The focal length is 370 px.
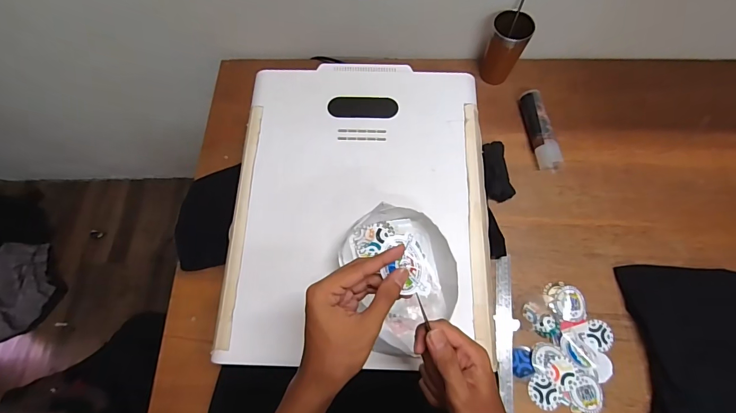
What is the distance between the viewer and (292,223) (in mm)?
571

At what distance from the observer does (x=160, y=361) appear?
2.154 ft

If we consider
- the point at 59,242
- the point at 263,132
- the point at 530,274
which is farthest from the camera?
the point at 59,242

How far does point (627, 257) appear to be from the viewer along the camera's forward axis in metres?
0.73

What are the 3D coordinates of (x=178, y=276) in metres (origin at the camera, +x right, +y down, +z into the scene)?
(-0.368, 0.136, 0.717)

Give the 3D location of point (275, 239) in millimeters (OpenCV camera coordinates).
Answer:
(-141, 50, 562)

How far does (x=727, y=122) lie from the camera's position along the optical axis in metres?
0.81

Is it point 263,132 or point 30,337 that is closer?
point 263,132

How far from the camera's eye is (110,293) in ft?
4.87

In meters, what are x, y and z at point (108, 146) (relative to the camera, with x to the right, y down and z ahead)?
(-1.164, -0.271, 1.662)

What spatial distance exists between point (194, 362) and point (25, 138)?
5.220 ft

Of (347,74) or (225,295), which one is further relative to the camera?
(347,74)

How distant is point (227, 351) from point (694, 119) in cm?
104.3

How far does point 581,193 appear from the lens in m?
0.77

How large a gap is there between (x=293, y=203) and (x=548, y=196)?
20.73 inches

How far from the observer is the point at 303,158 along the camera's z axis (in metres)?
0.62

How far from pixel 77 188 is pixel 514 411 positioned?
1887 mm

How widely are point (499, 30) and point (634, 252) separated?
0.53 meters

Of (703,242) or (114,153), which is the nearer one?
(703,242)

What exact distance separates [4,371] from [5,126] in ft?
3.22

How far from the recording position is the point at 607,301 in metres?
0.69

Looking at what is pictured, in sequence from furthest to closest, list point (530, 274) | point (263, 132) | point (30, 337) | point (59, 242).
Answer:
point (59, 242) > point (30, 337) > point (530, 274) > point (263, 132)

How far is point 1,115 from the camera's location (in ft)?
4.90
